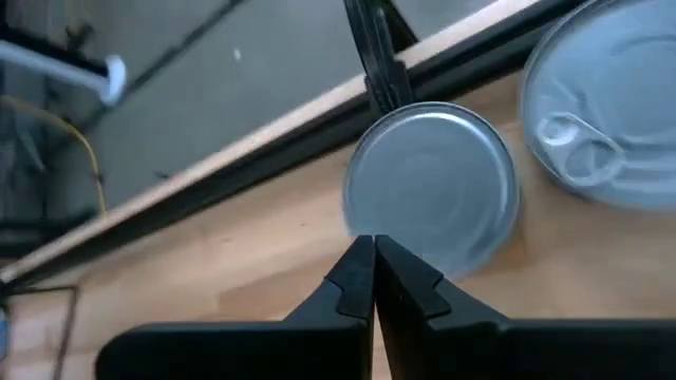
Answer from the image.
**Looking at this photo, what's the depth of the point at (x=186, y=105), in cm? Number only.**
160.1

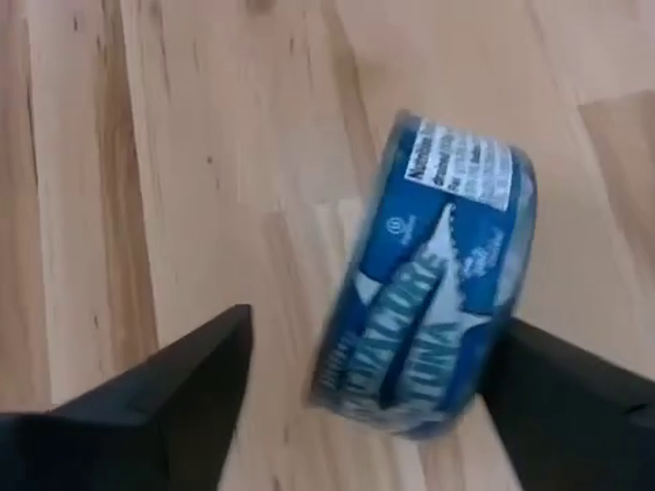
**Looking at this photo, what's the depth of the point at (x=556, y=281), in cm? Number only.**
16.5

